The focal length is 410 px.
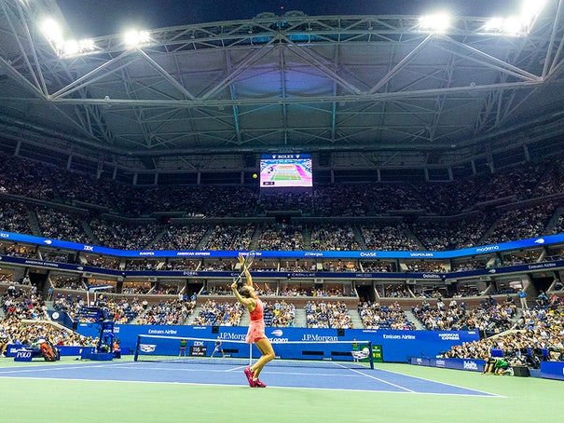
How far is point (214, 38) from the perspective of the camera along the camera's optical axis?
26963 millimetres

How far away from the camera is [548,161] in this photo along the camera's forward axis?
4531 cm

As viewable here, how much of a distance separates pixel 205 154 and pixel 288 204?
12203 millimetres

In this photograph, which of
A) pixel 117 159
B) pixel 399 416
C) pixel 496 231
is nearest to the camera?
pixel 399 416

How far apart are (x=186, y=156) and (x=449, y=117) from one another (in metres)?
31.8

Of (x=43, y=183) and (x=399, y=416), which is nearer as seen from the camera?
(x=399, y=416)

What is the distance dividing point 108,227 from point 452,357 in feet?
127

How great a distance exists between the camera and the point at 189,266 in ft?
147

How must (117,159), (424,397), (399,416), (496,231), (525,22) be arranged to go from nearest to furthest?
(399,416)
(424,397)
(525,22)
(496,231)
(117,159)

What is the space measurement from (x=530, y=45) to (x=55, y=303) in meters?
43.7

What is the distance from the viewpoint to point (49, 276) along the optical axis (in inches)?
1598

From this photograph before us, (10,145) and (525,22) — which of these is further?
(10,145)

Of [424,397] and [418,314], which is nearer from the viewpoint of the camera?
[424,397]

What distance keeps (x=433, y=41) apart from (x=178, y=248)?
32.1 meters

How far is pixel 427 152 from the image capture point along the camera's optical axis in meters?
52.1

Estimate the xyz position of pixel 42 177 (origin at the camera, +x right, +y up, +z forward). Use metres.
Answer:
(-28.06, 3.99, 46.28)

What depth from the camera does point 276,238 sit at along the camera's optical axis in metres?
46.5

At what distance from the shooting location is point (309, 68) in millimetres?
34289

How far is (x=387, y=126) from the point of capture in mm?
45009

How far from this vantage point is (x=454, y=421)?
471cm

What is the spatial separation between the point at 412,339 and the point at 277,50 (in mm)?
24216

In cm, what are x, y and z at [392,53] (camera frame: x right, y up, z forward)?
(868, 1257, 3255)

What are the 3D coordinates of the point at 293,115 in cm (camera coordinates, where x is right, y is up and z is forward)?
(112, 1016, 4313)
